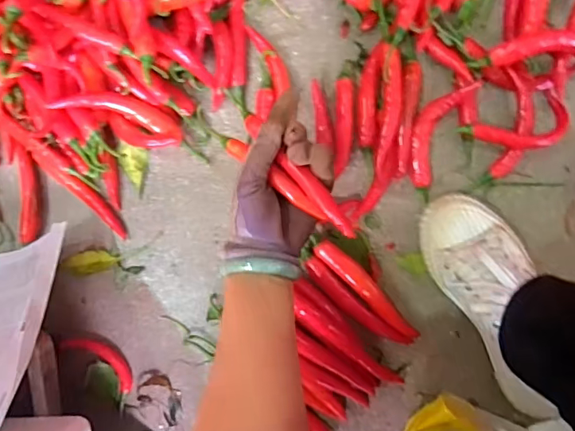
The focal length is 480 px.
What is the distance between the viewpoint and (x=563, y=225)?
0.517 metres

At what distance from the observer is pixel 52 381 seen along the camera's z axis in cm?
49.6

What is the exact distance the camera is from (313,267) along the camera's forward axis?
521 millimetres

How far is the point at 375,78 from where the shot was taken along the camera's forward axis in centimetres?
51.4

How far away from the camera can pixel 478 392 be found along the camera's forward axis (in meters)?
0.526

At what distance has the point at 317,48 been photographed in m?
0.537

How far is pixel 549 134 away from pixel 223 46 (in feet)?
1.143

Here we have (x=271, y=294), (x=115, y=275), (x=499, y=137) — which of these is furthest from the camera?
(x=115, y=275)

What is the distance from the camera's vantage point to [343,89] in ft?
1.678

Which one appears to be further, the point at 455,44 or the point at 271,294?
the point at 455,44

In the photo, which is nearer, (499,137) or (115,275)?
(499,137)

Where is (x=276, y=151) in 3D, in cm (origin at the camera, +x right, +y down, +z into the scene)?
(-0.9, -5.2, 38.7)

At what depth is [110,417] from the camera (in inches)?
21.11

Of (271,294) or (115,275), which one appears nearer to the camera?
(271,294)

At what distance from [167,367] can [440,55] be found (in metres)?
0.454

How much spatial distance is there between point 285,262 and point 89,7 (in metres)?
0.330

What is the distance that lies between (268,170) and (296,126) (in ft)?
0.137

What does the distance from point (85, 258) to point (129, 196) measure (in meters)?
0.087

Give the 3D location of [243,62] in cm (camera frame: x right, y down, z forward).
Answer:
(-4.8, -16.8, 52.4)

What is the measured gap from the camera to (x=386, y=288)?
1.747 ft

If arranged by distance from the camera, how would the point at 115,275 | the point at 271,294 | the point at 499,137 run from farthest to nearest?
the point at 115,275 > the point at 499,137 > the point at 271,294

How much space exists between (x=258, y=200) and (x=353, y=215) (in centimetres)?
17.2

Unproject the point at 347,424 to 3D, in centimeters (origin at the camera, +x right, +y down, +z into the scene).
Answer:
(6.6, 22.9, 53.2)
